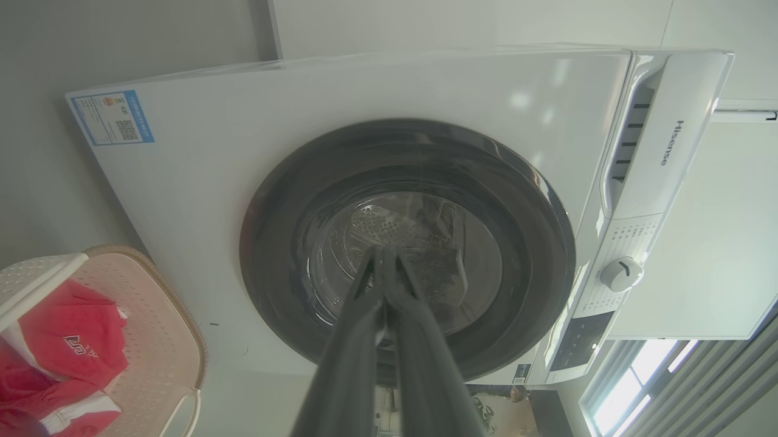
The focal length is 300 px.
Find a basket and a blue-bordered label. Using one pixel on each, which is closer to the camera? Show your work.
Basket: at (160, 378), depth: about 47.6 cm
Blue-bordered label: at (109, 111), depth: about 38.7 cm
Comparison: 38.7 < 47.6
Answer: blue-bordered label
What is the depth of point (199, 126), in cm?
38.4
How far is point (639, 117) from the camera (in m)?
0.337
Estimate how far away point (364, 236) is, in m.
0.474
